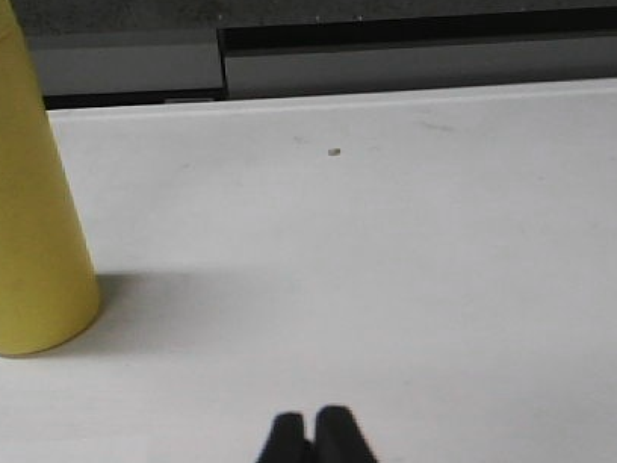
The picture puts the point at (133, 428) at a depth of 31.0cm.
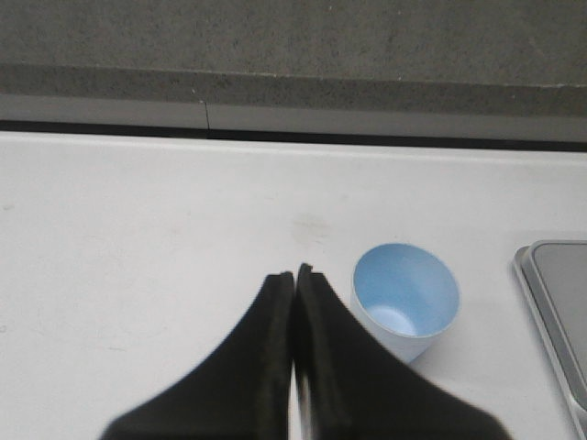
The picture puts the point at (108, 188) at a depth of 47.7cm.
